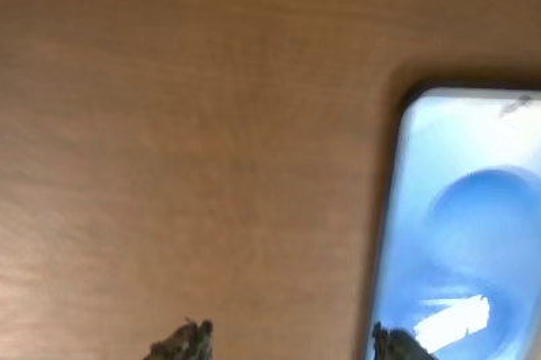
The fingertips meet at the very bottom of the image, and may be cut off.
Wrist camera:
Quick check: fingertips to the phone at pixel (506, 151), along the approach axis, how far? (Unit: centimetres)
Approx. 7.1 cm.
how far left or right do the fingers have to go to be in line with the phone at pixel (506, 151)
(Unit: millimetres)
Right by 70 mm.
